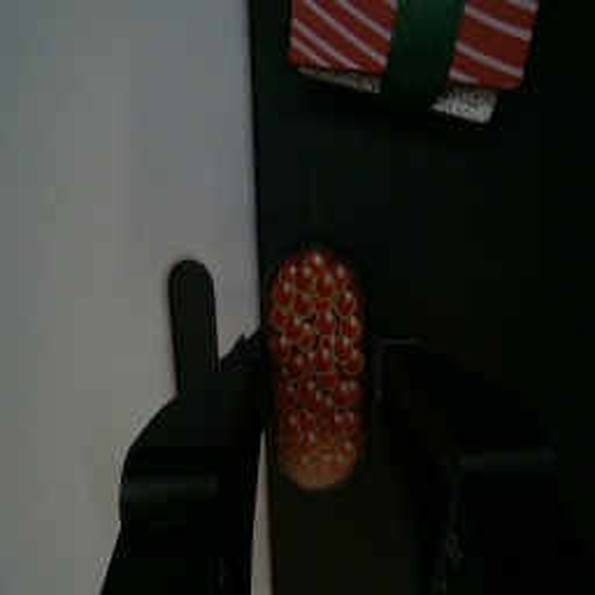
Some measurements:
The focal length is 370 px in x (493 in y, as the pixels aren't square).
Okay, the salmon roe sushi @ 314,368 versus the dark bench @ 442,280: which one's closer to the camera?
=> the salmon roe sushi
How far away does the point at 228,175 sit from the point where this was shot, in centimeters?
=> 17.2 cm
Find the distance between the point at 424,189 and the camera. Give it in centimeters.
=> 16.6 cm
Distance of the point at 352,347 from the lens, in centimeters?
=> 12.5 cm
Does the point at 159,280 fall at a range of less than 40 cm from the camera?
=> yes
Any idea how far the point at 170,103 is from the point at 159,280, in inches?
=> 2.5 in
